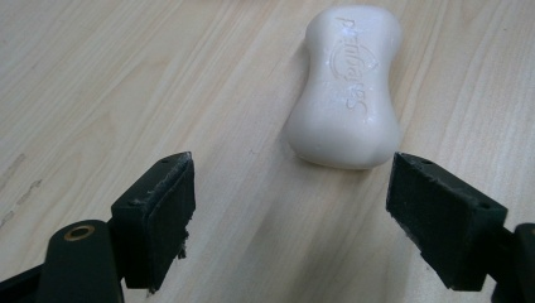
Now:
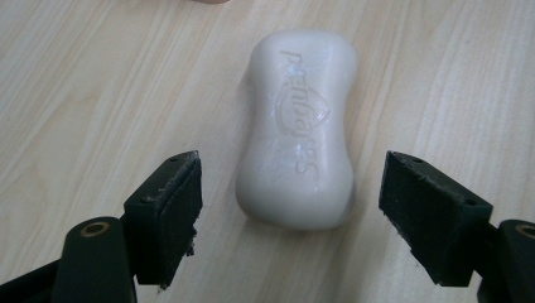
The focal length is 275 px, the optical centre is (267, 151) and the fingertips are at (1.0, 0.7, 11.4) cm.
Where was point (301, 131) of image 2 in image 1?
[352, 76]
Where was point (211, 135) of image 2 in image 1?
[264, 96]
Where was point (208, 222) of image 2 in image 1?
[256, 167]
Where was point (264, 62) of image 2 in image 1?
[320, 27]
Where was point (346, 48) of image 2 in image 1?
[394, 20]
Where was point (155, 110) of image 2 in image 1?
[216, 74]
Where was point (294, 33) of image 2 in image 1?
[349, 6]
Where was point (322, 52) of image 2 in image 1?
[373, 19]
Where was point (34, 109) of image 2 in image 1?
[113, 70]
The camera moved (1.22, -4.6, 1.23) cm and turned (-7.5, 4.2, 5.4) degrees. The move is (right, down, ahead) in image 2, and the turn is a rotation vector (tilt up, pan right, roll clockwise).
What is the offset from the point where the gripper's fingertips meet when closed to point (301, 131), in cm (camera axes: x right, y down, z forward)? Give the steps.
Same point in image 1: (352, 76)
Lens distortion: small
Corrected for the turn = (352, 76) rotated by (7.5, -4.2, -5.4) degrees = (325, 30)
Parallax in y = 30 - 131 = -101 px
Pixels from centre = 30 - 151 = -121 px
Depth = (focal length * move down - pixels from centre * move ahead) / parallax = (275 * (-4.6) - (-121) * 1.23) / (-101) = (-1265 - (-148.83)) / (-101) = -1116.17 / (-101) = 11.1 cm
Right of the camera = (x - centre x) * depth / focal length = (301 - 267) * 11.1 / 275 = 1.4 cm
Down from the camera = (y - centre y) * depth / focal length = (131 - 151) * 11.1 / 275 = -0.8 cm
From the fingertips = (right, down, depth) - fingertips = (1.4, -0.8, 11.1) - (1.0, 0.7, 11.4) = (0.4, -1.5, -0.3) cm
Between the fingers? maybe
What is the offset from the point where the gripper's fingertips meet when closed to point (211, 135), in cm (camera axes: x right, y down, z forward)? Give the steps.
Same point in image 1: (264, 96)
Lens distortion: small
Corrected for the turn = (264, 96) rotated by (7.5, -4.2, -5.4) degrees = (236, 59)
Parallax in y = 59 - 135 = -76 px
Pixels from centre = 59 - 151 = -92 px
Depth = (focal length * move down - pixels from centre * move ahead) / parallax = (275 * (-4.6) - (-92) * 1.23) / (-76) = (-1265 - (-113.16)) / (-76) = -1151.84 / (-76) = 15.2 cm
Right of the camera = (x - centre x) * depth / focal length = (211 - 267) * 15.2 / 275 = -3.1 cm
Down from the camera = (y - centre y) * depth / focal length = (135 - 151) * 15.2 / 275 = -0.9 cm
From the fingertips = (right, down, depth) - fingertips = (-3.1, -0.9, 15.2) - (1.0, 0.7, 11.4) = (-4.1, -1.6, 3.8) cm
Between the fingers? no
